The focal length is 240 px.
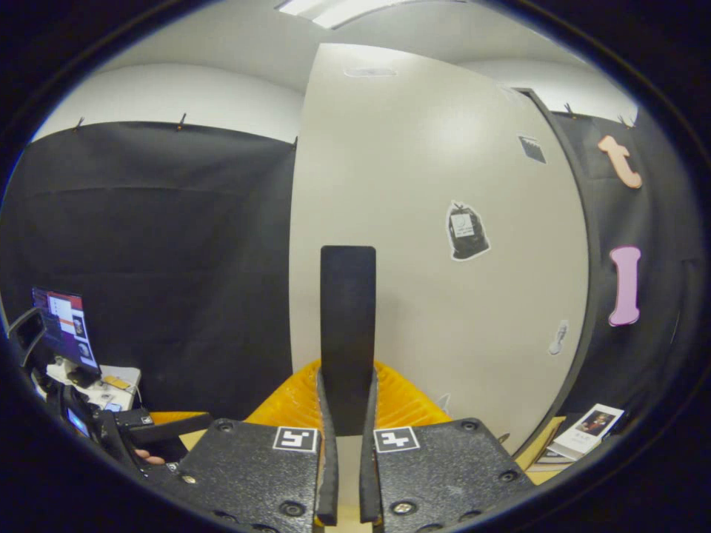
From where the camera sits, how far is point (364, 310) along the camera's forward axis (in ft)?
0.380

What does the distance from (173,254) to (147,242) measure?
67 mm

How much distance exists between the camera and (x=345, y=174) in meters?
0.172

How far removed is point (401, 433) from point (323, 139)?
22.5 centimetres

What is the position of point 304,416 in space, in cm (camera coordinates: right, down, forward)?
(-2.0, 6.7, 7.4)

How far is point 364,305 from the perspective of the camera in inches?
4.56

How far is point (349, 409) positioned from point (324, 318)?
6.2cm

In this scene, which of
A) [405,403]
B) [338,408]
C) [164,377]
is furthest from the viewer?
[164,377]

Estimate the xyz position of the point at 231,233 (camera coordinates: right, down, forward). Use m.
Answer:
(-0.254, -0.078, 0.434)

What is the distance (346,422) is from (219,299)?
399 millimetres

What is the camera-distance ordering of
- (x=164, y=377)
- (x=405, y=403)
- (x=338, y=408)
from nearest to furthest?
(x=405, y=403), (x=338, y=408), (x=164, y=377)

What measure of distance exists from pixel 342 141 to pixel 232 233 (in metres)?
0.358

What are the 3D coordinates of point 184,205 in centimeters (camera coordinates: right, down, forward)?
(-34.3, -14.3, 37.0)

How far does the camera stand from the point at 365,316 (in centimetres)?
11.6

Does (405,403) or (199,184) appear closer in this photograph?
(405,403)

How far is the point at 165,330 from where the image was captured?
1.085ft

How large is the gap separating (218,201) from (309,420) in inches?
19.47

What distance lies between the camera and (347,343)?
0.376ft

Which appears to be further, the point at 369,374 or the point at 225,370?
the point at 225,370

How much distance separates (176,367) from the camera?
33.3cm

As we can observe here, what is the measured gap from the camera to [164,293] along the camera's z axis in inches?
13.26

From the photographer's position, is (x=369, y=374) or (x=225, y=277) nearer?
(x=369, y=374)

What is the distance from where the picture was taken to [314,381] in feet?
0.354
